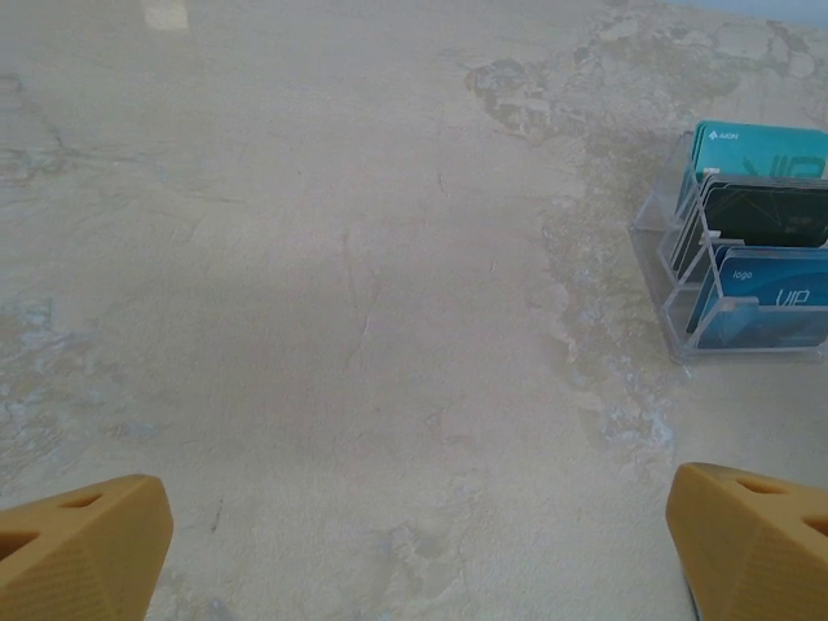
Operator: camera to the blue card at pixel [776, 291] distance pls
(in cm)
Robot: The depth of the blue card at pixel [776, 291] is 27.9 centimeters.
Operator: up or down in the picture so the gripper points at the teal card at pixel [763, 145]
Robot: In this camera frame, the fingers aim at the teal card at pixel [763, 145] once they move up.
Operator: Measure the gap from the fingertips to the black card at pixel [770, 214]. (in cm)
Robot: Measured at the fingertips, my distance to the black card at pixel [770, 214] is 28.7 centimeters.
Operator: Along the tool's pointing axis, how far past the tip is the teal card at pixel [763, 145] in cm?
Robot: The remaining forward travel before the fingers are even with the teal card at pixel [763, 145] is 23.3 centimeters.
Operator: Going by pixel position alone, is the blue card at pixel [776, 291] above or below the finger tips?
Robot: The blue card at pixel [776, 291] appears above the finger tips in the picture.
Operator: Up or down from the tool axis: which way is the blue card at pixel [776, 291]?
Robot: In the gripper frame, pointing straight at the blue card at pixel [776, 291] requires the gripper to move down.
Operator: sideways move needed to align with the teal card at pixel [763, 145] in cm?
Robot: Measured sideways from the fingers, the position of the teal card at pixel [763, 145] is 20.3 centimeters to the right.
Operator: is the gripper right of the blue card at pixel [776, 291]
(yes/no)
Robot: No
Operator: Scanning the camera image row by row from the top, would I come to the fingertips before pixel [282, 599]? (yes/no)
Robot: Yes.
